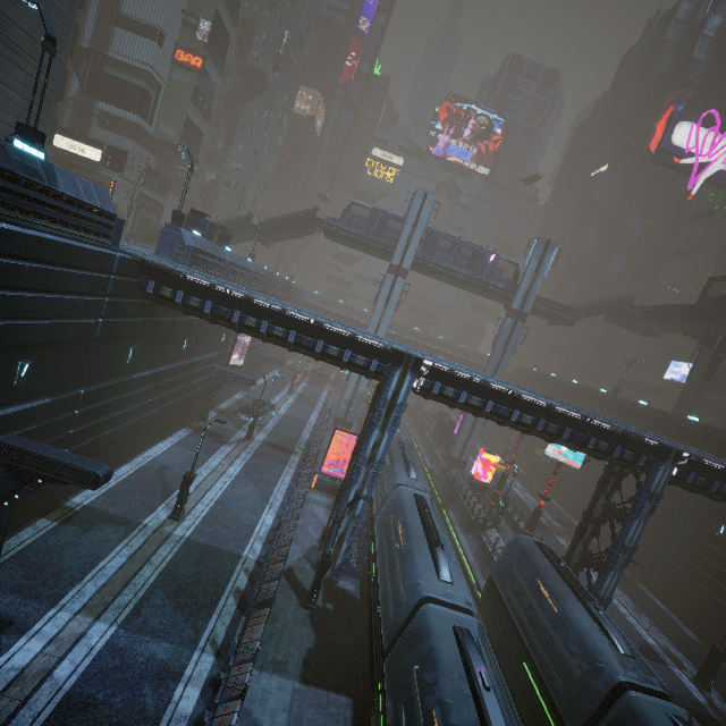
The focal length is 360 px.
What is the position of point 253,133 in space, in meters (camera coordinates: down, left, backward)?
(-36.88, 17.58, -58.28)

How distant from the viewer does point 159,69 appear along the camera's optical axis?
3972 cm

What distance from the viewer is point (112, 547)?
15.6 metres

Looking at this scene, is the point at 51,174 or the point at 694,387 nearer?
the point at 51,174

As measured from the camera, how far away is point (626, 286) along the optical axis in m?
66.9

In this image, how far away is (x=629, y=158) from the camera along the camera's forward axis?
78.1m

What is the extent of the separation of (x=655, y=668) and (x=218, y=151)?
75.3m

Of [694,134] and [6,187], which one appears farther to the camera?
[694,134]

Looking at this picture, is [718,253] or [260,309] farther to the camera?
[718,253]

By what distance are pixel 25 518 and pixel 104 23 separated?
49416mm

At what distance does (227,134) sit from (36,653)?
71.2 meters

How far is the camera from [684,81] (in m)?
65.8

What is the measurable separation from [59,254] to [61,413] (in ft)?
22.3

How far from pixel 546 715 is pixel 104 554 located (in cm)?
1837

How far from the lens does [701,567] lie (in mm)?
26203

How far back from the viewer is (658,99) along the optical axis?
76.2 metres

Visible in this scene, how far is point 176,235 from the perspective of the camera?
20875mm

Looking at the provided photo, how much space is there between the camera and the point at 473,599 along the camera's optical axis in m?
22.3

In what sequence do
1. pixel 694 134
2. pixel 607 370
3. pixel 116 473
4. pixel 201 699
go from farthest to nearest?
pixel 607 370, pixel 694 134, pixel 116 473, pixel 201 699

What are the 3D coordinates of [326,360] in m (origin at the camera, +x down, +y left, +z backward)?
(-0.14, 1.76, -17.28)

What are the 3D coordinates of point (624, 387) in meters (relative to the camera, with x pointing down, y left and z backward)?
(3.97, -42.57, -59.09)

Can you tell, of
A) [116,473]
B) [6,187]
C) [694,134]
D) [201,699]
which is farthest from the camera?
[694,134]

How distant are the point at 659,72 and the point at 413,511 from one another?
106 m
